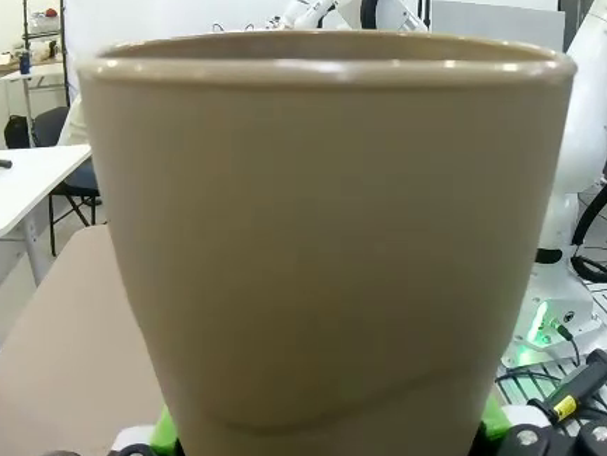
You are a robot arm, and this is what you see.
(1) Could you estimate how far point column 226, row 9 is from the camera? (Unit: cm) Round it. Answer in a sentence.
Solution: Its depth is about 300cm.
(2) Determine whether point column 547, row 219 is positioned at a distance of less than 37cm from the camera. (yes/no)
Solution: no
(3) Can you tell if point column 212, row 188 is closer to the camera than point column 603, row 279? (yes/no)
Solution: yes
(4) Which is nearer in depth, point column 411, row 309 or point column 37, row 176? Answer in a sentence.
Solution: That would be point column 411, row 309.
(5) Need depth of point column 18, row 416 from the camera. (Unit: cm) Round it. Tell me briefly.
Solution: 46cm from the camera.
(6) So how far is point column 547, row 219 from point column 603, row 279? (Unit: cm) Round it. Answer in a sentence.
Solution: The distance is about 24cm.
